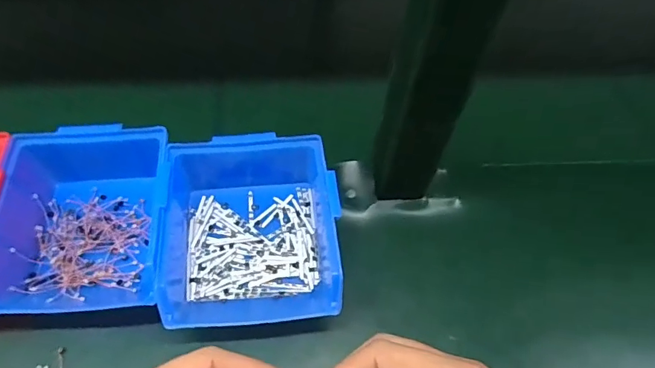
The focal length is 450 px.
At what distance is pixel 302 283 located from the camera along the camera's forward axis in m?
0.353

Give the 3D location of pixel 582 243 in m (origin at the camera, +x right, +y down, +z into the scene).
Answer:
(0.222, 0.052, 0.414)

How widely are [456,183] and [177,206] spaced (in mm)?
248

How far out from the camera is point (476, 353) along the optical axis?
1.128 ft

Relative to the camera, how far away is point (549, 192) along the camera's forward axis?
1.430 feet

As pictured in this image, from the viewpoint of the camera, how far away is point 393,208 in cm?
40.1

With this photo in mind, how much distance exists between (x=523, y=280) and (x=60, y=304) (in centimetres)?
36.2

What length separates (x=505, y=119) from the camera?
0.425 m

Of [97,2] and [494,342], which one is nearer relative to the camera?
[494,342]

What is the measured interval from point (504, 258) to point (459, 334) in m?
0.087

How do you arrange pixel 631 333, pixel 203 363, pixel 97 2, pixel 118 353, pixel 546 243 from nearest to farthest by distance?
pixel 203 363
pixel 118 353
pixel 631 333
pixel 546 243
pixel 97 2

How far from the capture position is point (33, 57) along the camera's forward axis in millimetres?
665

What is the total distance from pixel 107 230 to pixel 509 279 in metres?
0.333

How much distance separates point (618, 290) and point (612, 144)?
0.144 meters

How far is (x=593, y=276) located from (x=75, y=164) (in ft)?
1.484

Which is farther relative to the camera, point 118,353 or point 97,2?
point 97,2

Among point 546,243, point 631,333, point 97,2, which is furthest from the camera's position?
point 97,2

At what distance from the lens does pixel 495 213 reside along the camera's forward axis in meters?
0.421

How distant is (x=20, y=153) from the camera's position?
0.333 metres

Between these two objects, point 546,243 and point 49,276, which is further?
point 546,243

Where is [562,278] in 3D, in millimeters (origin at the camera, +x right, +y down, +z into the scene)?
(197, 80, 396)

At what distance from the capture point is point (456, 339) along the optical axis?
1.140ft

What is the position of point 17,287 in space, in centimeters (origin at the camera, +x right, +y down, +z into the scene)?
(-23.0, 7.7, 32.2)
